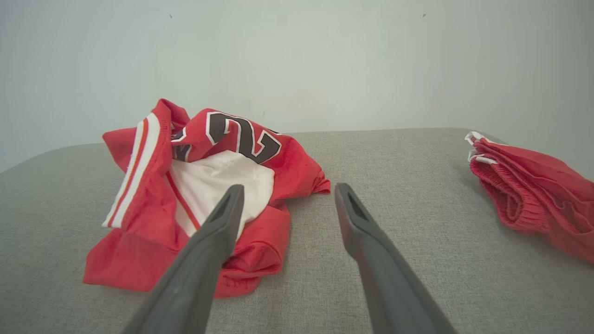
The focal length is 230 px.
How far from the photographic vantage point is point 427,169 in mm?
313

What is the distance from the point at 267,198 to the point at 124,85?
0.671 metres

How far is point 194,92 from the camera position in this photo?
0.609 metres

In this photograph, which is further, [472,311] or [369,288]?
[472,311]

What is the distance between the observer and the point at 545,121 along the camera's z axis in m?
0.563

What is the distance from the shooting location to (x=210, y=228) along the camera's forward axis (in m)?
0.083

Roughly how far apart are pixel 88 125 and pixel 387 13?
2.914ft

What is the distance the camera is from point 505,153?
0.233 metres

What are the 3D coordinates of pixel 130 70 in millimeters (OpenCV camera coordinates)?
(-447, -306, 593)

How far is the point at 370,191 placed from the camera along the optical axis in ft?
0.909

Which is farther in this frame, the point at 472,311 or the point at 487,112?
the point at 487,112

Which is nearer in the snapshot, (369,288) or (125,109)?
(369,288)

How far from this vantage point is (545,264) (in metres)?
0.189

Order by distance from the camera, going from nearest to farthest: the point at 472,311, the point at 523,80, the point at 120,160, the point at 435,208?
the point at 472,311 → the point at 120,160 → the point at 435,208 → the point at 523,80

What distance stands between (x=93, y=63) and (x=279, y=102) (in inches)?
20.32

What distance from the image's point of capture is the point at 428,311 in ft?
0.190

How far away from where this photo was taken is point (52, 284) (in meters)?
0.207

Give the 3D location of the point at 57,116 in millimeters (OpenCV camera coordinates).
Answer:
(-754, -213, 678)

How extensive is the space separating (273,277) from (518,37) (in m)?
0.710

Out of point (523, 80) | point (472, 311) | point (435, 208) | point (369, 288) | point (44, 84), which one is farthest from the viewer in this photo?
point (44, 84)

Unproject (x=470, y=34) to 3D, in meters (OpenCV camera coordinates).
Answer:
(0.382, -0.333, 0.488)

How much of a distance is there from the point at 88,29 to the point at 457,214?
2.884 ft

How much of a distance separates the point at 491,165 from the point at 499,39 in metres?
0.458
